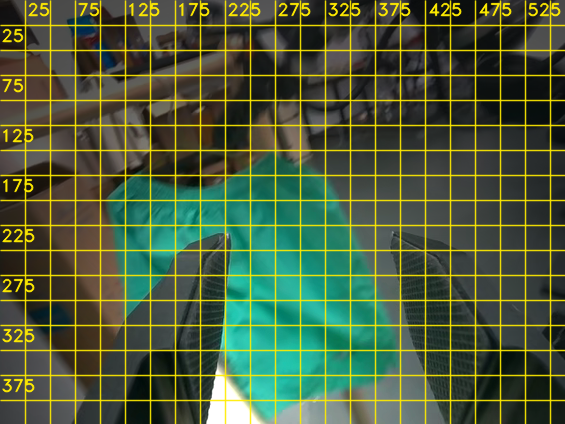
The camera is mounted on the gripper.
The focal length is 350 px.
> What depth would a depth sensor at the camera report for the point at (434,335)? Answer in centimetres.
8.1 cm
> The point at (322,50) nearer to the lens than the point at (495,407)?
No
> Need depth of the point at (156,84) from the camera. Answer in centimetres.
40.3 cm
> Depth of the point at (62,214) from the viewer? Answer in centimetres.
101.0 cm
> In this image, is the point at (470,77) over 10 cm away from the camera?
Yes
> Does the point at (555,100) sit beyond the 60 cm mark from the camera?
No
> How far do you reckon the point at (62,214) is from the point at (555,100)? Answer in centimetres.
113.7 cm
